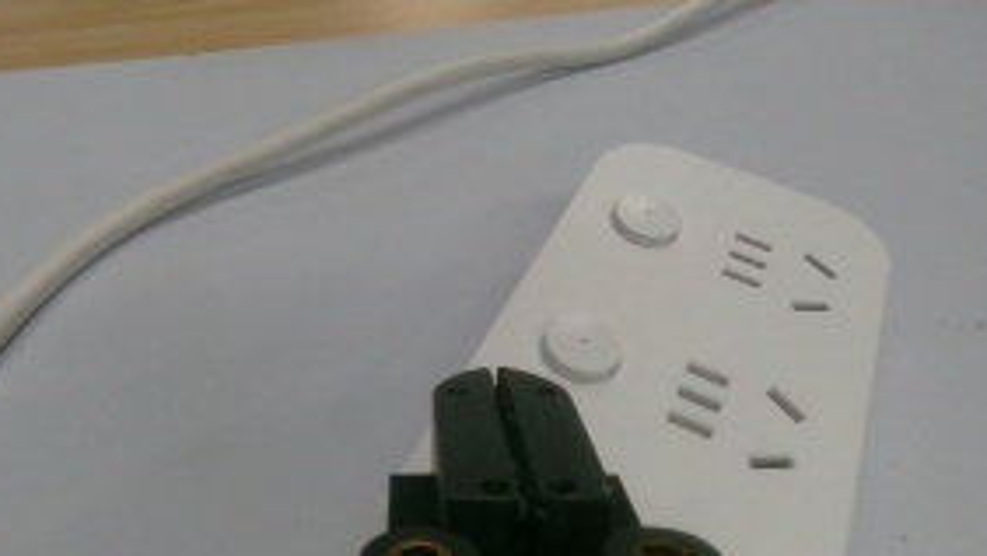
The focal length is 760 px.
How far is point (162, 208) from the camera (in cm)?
19.3
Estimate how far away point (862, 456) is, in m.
0.17
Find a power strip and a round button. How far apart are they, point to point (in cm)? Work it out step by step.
Power strip: at (726, 375), depth ≈ 13.7 cm
Round button: at (582, 344), depth ≈ 13.7 cm
Difference across the image ≈ 2.7 cm
Depth difference = 13.7 - 13.7 = 0.0 cm
Total distance = √(difference across the image² + depth difference²) = √(2.7² + 0.0²) = 2.7 cm
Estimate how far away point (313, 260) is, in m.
0.19
